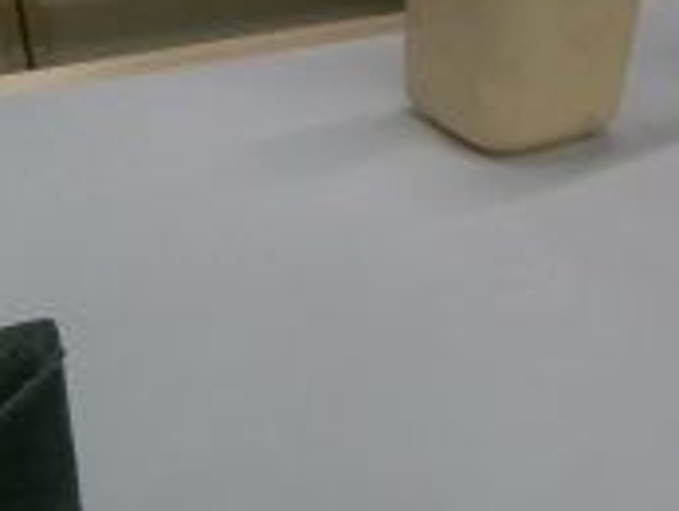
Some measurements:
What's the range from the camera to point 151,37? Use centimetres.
160.0
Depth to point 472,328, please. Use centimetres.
26.4
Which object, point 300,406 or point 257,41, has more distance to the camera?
point 257,41
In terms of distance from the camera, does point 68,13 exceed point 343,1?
nope
